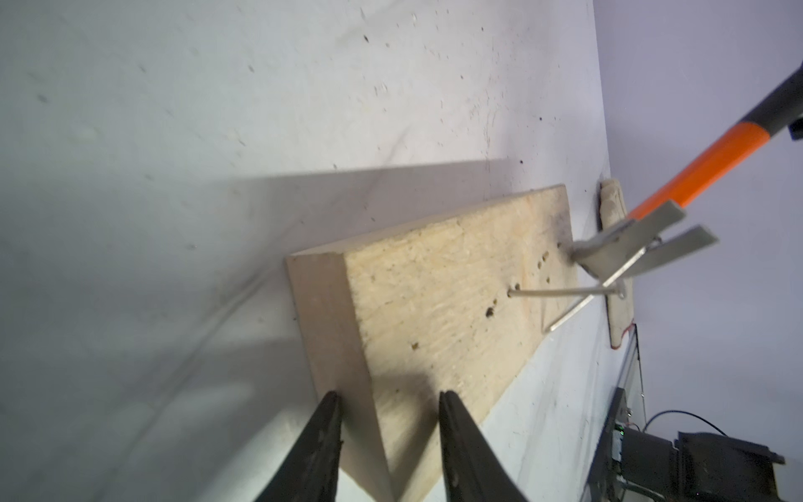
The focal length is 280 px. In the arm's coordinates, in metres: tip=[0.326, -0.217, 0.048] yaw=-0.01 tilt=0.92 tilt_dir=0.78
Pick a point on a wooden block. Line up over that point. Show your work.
Wooden block: at (414, 326)
Going straight down, the gripper lands at: (395, 407)
Offset right in the image: about 0.000 m
Offset up in the image: about 0.026 m
Image right, in the arm's axes = (cos(yaw), sin(yaw)) = (cos(-0.01), sin(-0.01)) = (1.000, -0.010)
Image up, in the arm's axes = (-sin(yaw), cos(yaw)) = (0.010, 1.000)
Move = offset right * image right + offset up * image up = 0.000 * (1.000, -0.010) + 0.026 * (0.010, 1.000) = (0.000, 0.026) m
New position = tip + move = (0.326, -0.217) + (0.000, 0.026) = (0.326, -0.191) m
Distance to move = sqrt(0.000^2 + 0.026^2) = 0.026 m
Lined up before moving (within 0.02 m)? 0.026 >= 0.02, so no
